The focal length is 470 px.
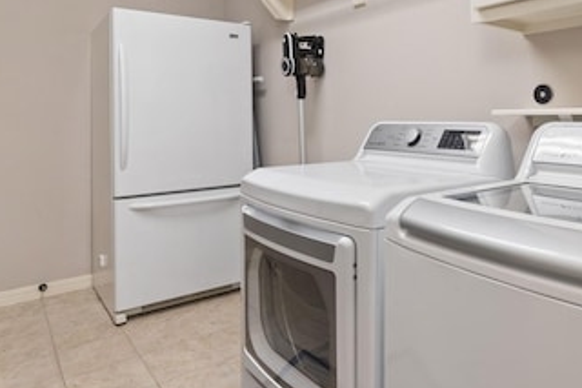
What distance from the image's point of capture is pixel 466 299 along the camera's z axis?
85 cm

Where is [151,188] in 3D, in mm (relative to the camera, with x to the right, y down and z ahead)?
(-760, -54, 2867)

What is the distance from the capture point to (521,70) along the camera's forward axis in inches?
61.6

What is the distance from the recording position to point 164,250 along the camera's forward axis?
294cm

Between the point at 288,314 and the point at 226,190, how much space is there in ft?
5.41

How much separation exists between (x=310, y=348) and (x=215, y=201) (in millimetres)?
1746

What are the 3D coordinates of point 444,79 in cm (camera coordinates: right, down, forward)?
(66, -49, 187)

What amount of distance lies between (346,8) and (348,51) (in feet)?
0.78

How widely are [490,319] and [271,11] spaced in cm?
249

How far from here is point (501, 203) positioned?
3.31ft

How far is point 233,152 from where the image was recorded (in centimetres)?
306

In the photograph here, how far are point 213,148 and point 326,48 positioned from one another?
0.95m

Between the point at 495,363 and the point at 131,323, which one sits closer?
the point at 495,363

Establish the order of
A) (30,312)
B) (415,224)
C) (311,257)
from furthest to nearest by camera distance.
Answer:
(30,312) → (311,257) → (415,224)

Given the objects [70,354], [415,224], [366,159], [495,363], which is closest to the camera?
[495,363]

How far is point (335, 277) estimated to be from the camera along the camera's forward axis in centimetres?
118

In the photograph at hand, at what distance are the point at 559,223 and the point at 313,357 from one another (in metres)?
0.84

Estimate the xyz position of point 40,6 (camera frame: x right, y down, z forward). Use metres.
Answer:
(-1.58, -1.23, 3.19)

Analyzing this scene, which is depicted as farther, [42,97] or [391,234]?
[42,97]

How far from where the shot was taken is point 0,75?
10.4ft

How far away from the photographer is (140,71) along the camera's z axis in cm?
274

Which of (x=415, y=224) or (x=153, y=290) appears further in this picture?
(x=153, y=290)

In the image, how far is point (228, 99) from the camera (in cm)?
300
